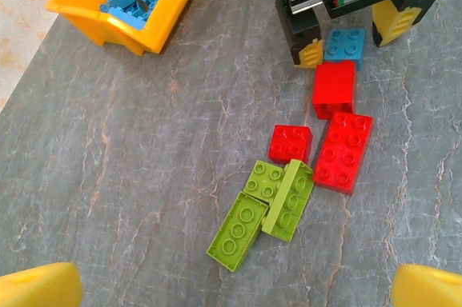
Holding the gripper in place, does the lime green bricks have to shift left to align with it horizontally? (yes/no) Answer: yes
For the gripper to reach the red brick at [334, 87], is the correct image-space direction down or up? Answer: up
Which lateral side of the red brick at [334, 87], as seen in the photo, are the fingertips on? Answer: left
